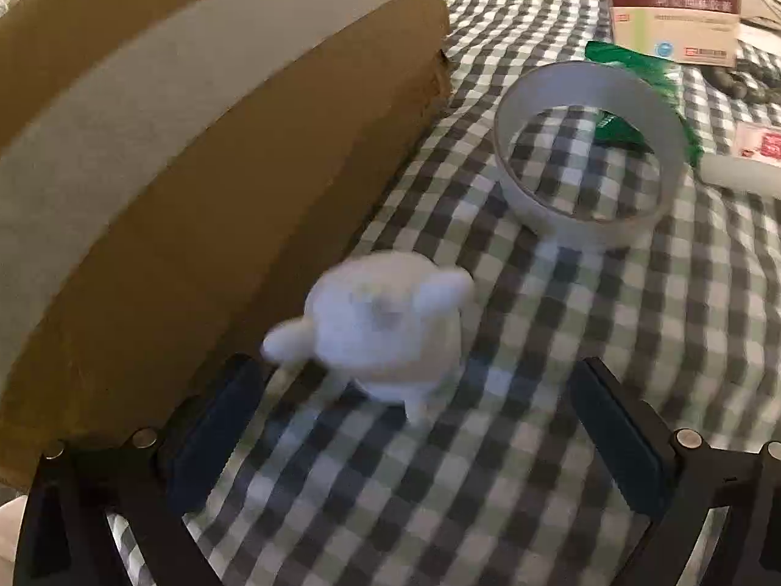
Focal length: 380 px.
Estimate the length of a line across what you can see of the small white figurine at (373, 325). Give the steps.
Actual span ≈ 3.6 cm
Endpoints: (351, 377), (405, 252)
Span in pixels = √((405 - 351)² + (377 - 252)²) = 136 px
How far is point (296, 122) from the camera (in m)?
0.113
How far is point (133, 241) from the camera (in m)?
0.075
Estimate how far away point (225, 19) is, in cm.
7.7
